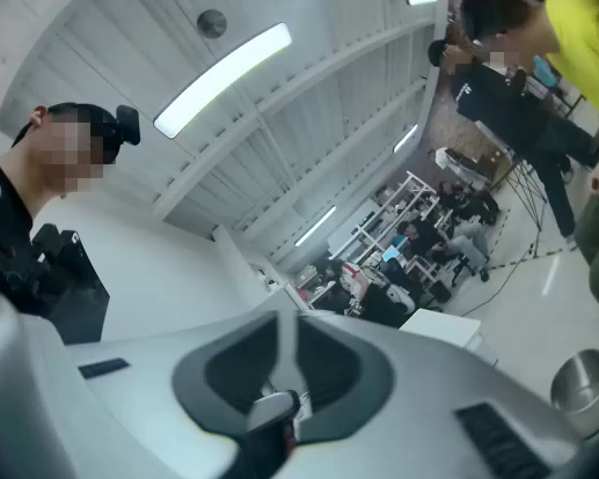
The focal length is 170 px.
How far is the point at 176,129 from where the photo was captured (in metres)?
0.872

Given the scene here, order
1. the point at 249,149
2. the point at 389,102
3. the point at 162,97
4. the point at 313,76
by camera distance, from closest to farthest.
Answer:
the point at 162,97 < the point at 313,76 < the point at 249,149 < the point at 389,102

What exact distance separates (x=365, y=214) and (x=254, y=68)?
14.157 feet

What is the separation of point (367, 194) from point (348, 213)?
0.759 meters

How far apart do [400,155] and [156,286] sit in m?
5.926

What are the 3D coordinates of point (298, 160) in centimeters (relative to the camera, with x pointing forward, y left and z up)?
(250.3, 0.6, 121.1)

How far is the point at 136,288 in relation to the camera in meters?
0.818

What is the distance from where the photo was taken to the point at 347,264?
1906 millimetres

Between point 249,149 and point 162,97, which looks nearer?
point 162,97

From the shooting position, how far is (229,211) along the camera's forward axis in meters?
2.372

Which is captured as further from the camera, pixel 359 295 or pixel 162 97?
pixel 359 295

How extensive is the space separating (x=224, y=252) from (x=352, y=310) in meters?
1.733

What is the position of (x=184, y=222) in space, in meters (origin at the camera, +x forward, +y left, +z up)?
(1.974, 1.476, 0.200)

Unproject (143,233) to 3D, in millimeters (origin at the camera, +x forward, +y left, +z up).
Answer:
(1162, 1326, 32)

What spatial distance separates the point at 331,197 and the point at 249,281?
117.99 inches

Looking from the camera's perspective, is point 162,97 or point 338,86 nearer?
point 162,97

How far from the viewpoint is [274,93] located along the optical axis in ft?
4.700

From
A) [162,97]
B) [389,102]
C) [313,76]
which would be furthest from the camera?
[389,102]

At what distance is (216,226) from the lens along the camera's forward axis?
7.889ft

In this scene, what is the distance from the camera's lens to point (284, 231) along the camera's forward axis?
3.887 meters

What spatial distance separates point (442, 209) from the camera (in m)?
3.580

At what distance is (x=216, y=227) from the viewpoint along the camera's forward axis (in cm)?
241.6

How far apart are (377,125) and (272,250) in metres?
3.507
